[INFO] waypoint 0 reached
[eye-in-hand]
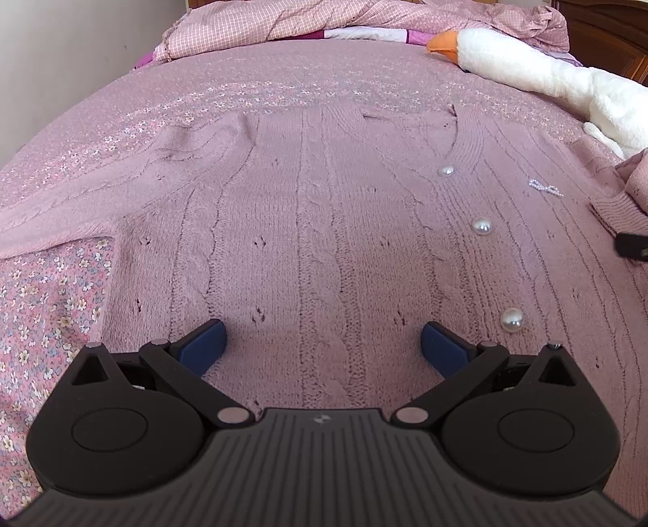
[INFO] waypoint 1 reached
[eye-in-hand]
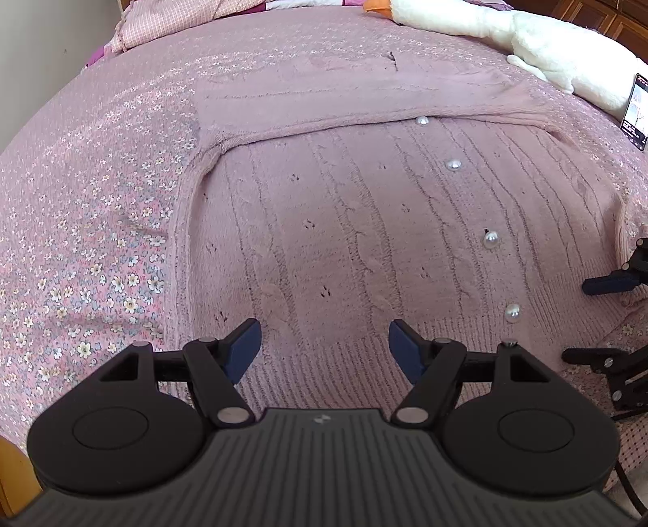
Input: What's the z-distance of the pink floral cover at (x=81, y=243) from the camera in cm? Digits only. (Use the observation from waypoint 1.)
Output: 19.9
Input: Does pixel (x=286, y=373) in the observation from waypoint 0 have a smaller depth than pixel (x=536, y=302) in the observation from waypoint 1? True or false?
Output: True
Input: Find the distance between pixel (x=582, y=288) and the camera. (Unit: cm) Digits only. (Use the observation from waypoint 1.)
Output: 18.2
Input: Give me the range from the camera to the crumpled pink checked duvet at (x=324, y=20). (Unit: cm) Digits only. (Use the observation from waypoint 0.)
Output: 78.7
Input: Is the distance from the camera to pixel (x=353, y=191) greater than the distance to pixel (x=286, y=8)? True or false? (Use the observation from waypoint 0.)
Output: False
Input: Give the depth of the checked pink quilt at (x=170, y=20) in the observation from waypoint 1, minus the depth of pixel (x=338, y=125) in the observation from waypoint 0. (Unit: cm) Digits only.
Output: 38.7
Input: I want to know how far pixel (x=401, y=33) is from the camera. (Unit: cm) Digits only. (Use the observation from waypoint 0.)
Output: 80.9
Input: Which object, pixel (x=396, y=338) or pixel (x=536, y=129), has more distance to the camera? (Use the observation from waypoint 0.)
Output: pixel (x=536, y=129)
